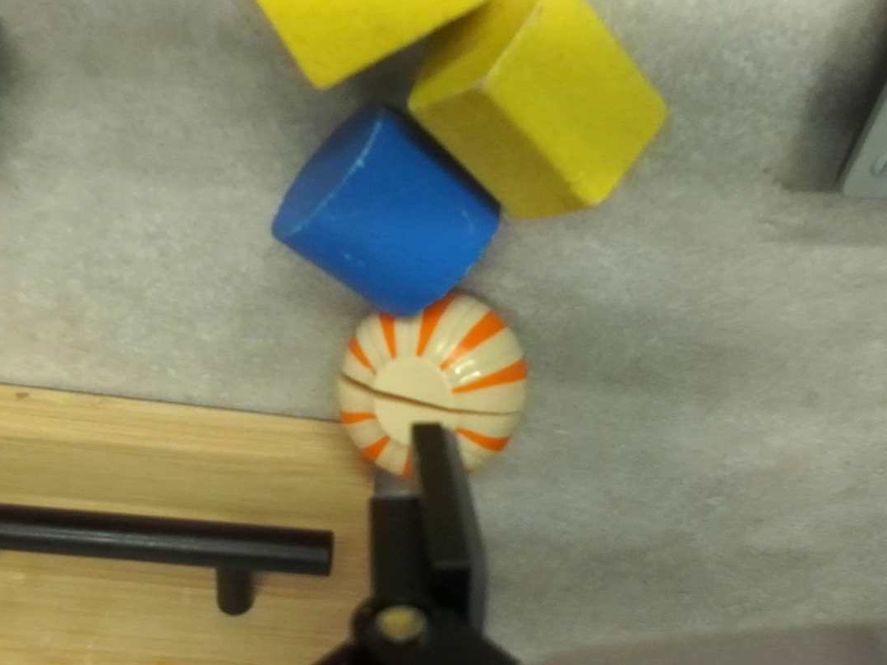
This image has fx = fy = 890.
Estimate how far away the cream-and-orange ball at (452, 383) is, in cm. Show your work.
Actual size ≈ 5.3 cm
Endpoints: (340, 412), (525, 365)
Size in the image = √((525 − 340)² + (412 − 365)²) = 191 px
Distance = focal length × actual size / size in the image = 890 × 5.3 / 191 = 24.7 cm
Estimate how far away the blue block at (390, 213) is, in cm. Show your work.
Actual size ≈ 4.8 cm
Endpoints: (311, 156), (467, 270)
Size in the image = √((467 − 311)² + (270 − 156)²) = 193 px
Distance = focal length × actual size / size in the image = 890 × 4.8 / 193 = 22.1 cm
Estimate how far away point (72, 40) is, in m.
0.21
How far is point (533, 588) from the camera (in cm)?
39.2
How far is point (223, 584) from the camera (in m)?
0.24
